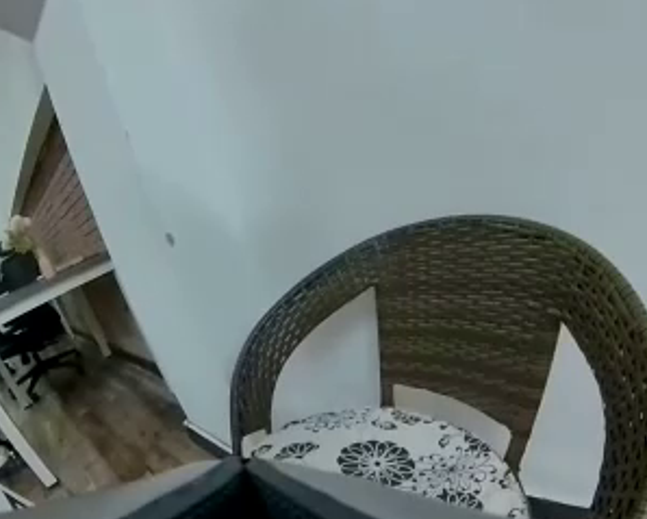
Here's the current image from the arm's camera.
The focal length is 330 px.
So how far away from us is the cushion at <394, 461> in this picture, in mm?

About 419 mm.

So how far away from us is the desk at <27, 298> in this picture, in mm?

About 862 mm.

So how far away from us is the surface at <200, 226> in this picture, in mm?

About 668 mm.

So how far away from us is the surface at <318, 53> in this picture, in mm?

About 499 mm.

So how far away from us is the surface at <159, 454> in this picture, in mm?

About 974 mm.

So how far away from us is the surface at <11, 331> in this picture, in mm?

About 1597 mm.

